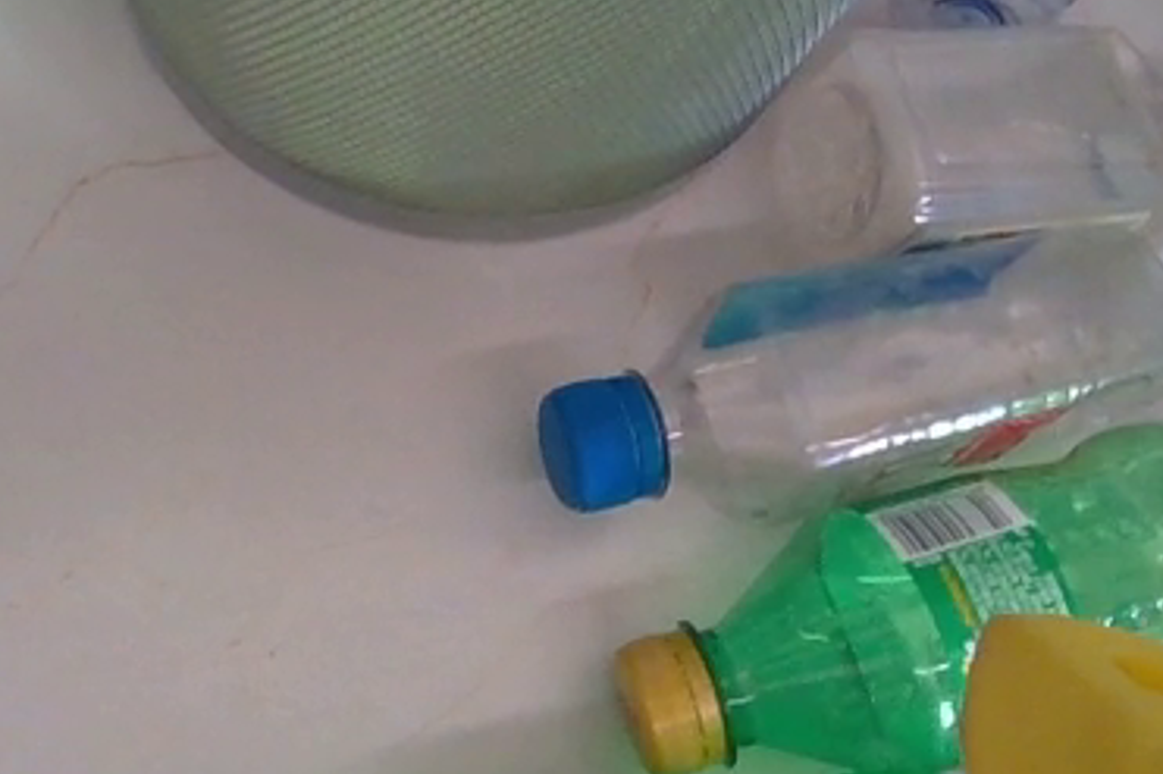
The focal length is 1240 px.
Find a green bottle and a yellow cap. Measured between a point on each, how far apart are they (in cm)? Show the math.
Green bottle: pixel (1152, 531), depth ≈ 27.1 cm
Yellow cap: pixel (666, 681), depth ≈ 26.8 cm
Offset in the image plane ≈ 11.3 cm
Depth offset = 27.1 - 26.8 = 0.3 cm
Straight-line distance = √(offset in the image plane² + depth offset²) = √(11.3² + 0.3²) = 11.3 cm
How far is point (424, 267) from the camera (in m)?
0.338
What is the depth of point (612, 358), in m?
0.334
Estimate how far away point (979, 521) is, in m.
0.271
